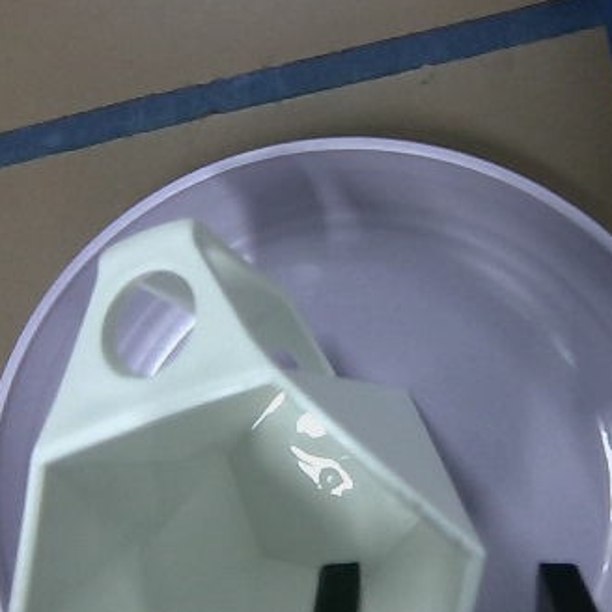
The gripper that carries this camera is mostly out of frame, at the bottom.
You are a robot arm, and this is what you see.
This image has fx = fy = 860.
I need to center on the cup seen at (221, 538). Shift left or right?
left

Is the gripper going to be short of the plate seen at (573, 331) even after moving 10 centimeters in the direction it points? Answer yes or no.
no

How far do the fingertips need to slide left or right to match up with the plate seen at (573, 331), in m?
right by 0.036 meters

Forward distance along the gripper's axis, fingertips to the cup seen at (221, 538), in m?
0.057 meters

